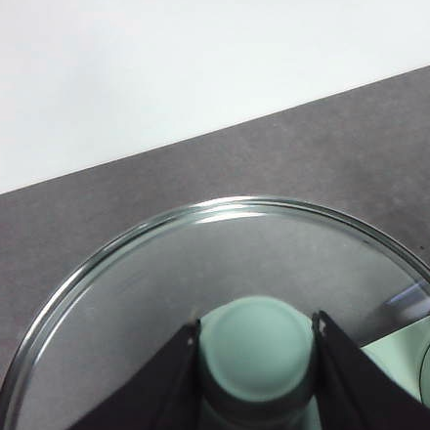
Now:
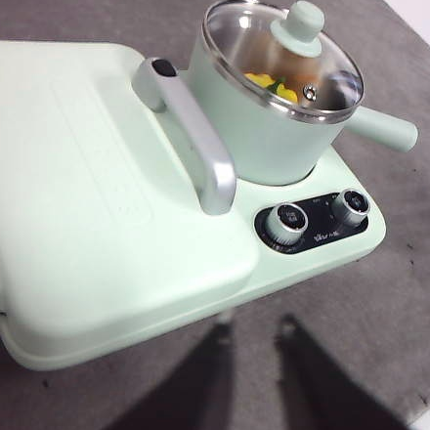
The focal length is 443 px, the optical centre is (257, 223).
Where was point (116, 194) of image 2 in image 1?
out of view
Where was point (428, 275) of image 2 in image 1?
out of view
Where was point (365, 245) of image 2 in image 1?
out of view
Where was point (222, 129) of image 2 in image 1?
out of view
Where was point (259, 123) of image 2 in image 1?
out of view
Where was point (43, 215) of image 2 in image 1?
out of view
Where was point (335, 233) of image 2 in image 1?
out of view
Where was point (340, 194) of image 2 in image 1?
out of view
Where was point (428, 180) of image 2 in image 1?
out of view
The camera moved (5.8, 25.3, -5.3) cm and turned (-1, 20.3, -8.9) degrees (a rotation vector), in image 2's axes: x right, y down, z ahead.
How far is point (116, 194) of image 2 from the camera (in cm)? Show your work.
In image 1: out of view, so can't triangulate
Estimated depth ≈ 30.1 cm
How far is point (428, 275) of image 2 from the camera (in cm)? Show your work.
In image 1: out of view, so can't triangulate
Estimated depth ≈ 51.7 cm
